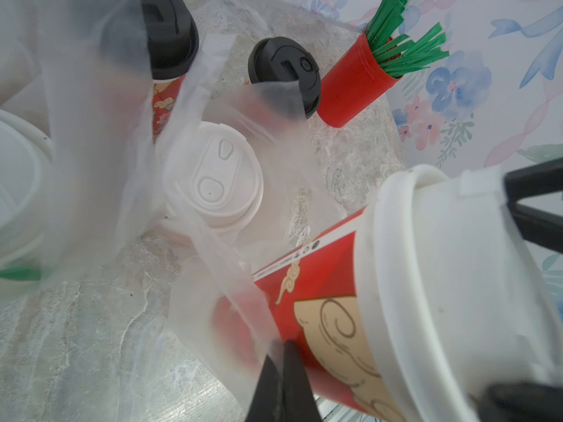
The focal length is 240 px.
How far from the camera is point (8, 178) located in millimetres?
127

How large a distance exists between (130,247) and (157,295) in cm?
6.5

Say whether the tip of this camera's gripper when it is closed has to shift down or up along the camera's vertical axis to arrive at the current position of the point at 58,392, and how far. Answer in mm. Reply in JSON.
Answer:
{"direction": "down", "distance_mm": 120}

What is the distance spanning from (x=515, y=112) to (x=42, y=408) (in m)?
0.894

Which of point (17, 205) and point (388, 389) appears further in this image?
point (17, 205)

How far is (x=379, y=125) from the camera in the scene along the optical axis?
2.070ft

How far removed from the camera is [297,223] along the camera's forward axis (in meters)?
0.420

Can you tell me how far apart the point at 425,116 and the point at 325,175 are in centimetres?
41.4

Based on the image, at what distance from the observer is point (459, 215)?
0.206 ft

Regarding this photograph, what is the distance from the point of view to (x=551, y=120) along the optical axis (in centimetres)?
47.4

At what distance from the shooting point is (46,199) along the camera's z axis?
134 mm

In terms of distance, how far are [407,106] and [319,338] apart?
31.47 inches

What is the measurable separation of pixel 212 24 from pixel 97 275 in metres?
0.428

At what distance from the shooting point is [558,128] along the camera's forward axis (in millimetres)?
468

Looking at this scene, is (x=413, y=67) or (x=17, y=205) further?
(x=413, y=67)

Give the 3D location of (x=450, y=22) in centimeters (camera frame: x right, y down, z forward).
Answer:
(42.3, -44.0, 58.5)

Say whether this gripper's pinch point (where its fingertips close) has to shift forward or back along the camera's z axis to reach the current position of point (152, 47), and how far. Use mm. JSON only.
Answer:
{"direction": "forward", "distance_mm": 86}

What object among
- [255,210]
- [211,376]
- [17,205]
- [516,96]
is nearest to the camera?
[17,205]

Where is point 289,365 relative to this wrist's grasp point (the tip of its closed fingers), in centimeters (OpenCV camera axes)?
(0.0, -0.4, -1.8)

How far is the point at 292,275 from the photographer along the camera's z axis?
0.103 meters

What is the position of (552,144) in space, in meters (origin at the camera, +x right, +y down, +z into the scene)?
(0.562, -0.130, 0.478)

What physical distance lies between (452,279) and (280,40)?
270 mm

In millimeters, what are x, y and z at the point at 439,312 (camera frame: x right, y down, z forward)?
(40, 24, 59)

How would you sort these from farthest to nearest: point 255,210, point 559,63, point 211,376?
1. point 559,63
2. point 211,376
3. point 255,210

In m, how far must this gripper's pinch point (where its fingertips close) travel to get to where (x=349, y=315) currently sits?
0.038

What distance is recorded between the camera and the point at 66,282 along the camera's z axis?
10.31 inches

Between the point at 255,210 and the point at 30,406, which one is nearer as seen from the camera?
the point at 255,210
